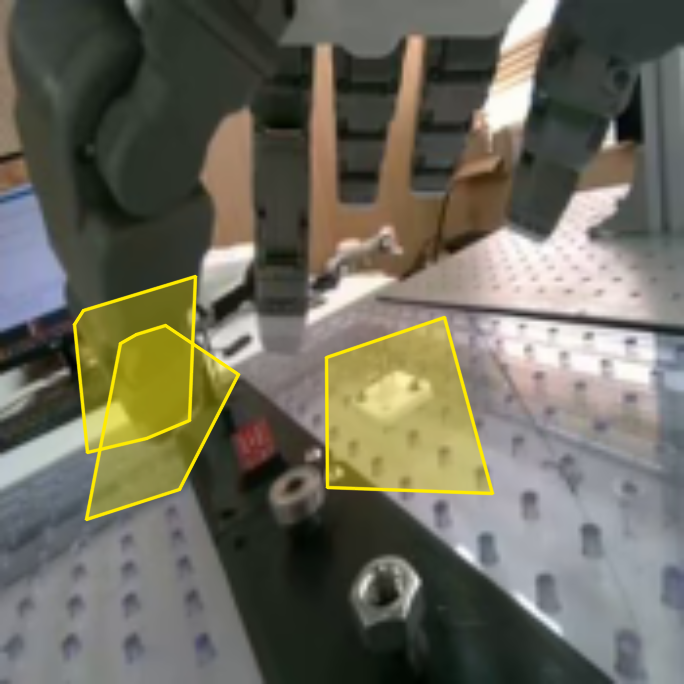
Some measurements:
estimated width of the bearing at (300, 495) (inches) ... 0.9
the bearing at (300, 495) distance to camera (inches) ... 6.5
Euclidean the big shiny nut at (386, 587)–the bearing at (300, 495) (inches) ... 2.2
